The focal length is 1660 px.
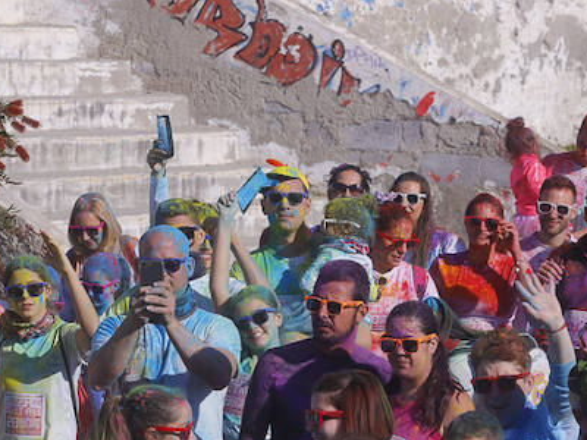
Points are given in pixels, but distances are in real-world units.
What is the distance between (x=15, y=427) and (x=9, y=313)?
494 millimetres

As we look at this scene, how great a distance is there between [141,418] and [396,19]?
11103 millimetres

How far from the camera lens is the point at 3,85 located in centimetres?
1327

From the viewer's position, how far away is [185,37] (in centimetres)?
1412

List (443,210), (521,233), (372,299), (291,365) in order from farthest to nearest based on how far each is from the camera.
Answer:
(443,210) → (521,233) → (372,299) → (291,365)

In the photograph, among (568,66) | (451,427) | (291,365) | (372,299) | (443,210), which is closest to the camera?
(451,427)

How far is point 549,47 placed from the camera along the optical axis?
57.2ft

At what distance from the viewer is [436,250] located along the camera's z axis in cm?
893

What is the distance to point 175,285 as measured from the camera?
703 centimetres

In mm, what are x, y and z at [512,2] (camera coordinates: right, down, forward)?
(2221, -2204, 17024)

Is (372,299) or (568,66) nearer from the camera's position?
(372,299)

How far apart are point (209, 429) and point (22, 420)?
78 centimetres

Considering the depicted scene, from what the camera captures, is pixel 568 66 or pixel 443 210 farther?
pixel 568 66

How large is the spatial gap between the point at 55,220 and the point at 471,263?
4612 millimetres

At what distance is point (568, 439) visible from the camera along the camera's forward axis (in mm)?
6154

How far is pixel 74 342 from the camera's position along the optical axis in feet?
22.8

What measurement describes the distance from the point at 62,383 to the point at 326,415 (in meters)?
1.74

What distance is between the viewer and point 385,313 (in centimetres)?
784

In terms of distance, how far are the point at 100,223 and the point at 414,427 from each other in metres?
2.67

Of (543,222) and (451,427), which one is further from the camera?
(543,222)

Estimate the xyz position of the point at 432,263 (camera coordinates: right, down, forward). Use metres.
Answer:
(0.71, 0.22, 8.57)

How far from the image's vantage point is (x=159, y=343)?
698 cm

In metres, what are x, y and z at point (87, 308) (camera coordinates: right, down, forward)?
(-0.87, 0.37, 6.95)
